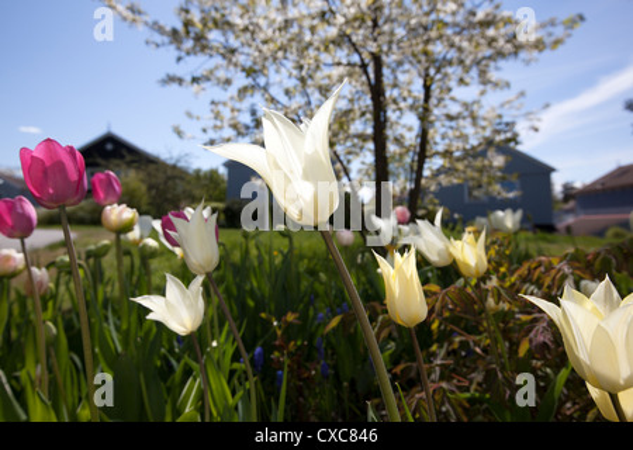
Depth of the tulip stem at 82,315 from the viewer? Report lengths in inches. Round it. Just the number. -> 24
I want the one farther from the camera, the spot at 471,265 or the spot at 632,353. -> spot at 471,265
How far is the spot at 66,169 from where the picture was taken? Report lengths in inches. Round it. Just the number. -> 26
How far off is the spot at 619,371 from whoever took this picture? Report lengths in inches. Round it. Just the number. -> 20
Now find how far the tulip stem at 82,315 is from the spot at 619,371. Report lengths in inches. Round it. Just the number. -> 24
